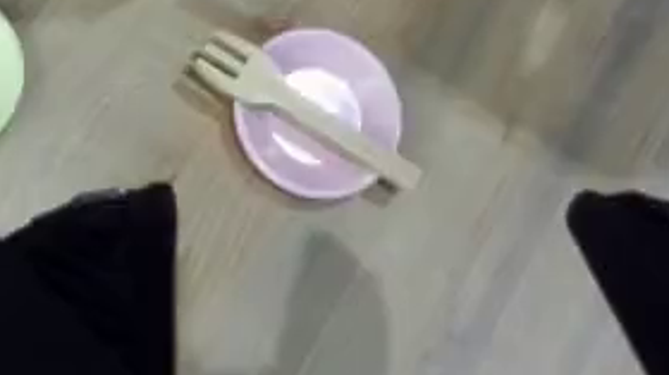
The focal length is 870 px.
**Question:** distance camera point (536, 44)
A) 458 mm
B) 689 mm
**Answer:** A)

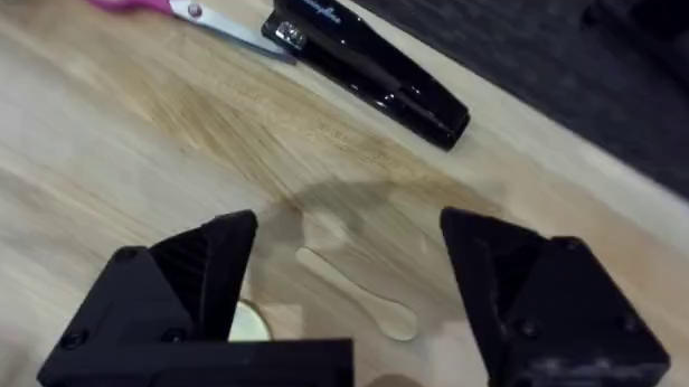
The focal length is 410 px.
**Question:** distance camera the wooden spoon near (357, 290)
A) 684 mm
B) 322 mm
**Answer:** B)

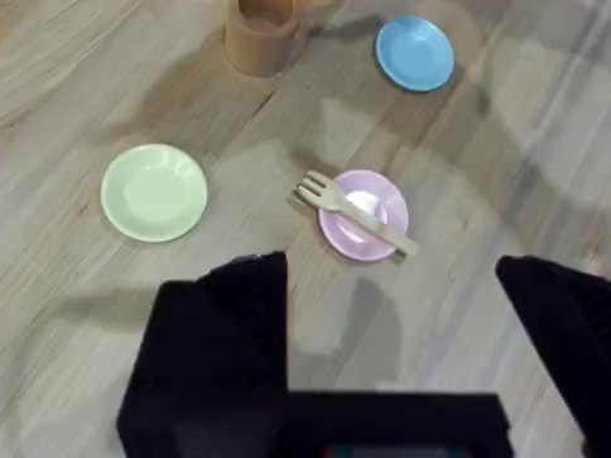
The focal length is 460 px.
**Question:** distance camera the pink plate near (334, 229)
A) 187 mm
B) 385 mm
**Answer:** B)

